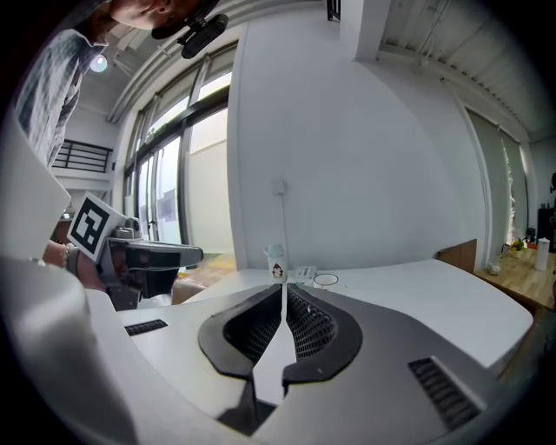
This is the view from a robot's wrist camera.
Prompt: distance camera the surface at (346,244)
In centimetres, please.
Response: 73.1 cm.

Prompt: For the log: distance between the surface at (261,249) and the surface at (261,105), in centimetres?
Response: 108.3 cm.

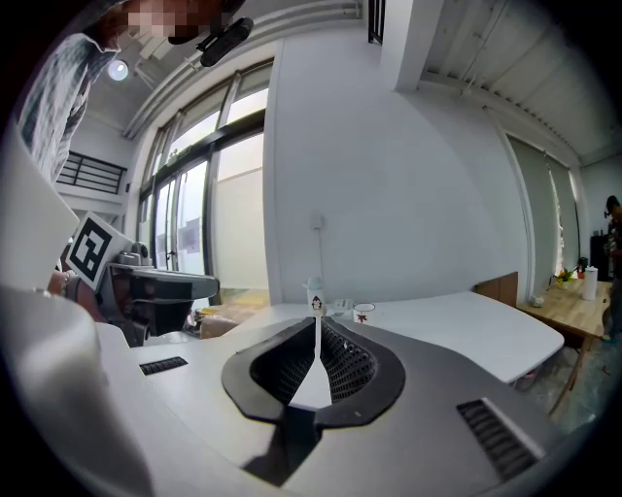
Prompt: distance camera the surface at (406,236)
In centimetres, please.
Response: 81.6 cm.

Prompt: For the log: distance between the surface at (341,344) and the surface at (310,339), in centimetres?
Response: 2.5 cm.

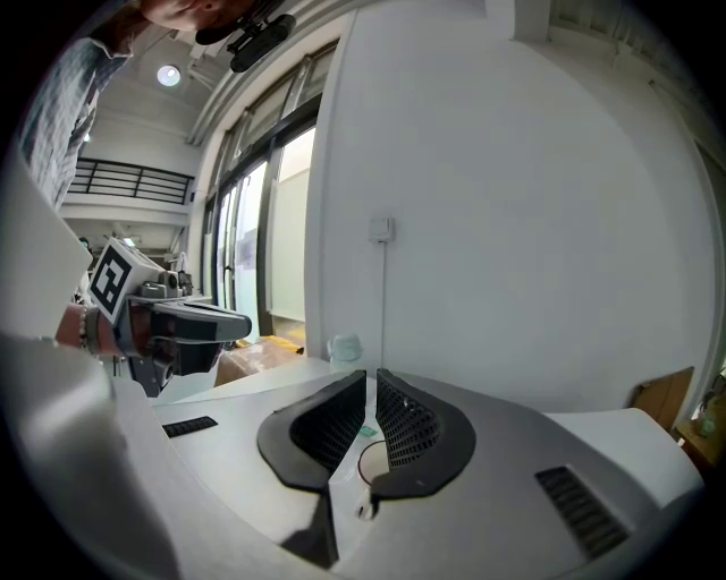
Prompt: distance camera the surface at (480,158)
In centimetres, please.
Response: 41.1 cm.

Prompt: For the log: distance between the surface at (506,387) and the surface at (346,146), in centimetres?
Response: 111.3 cm.

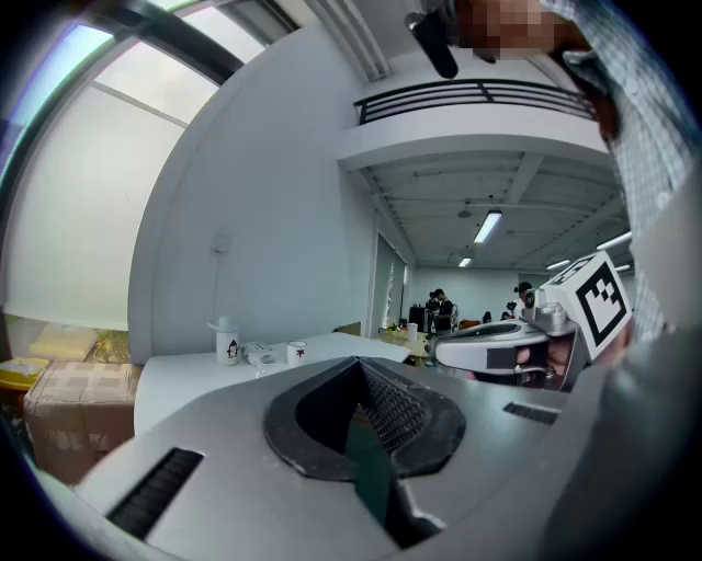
Prompt: distance camera the surface at (354,306)
In centimetres, please.
Response: 197.4 cm.

Prompt: For the log: distance between the surface at (456,298) and the surface at (354,306), in centimetres?
Response: 450.0 cm.

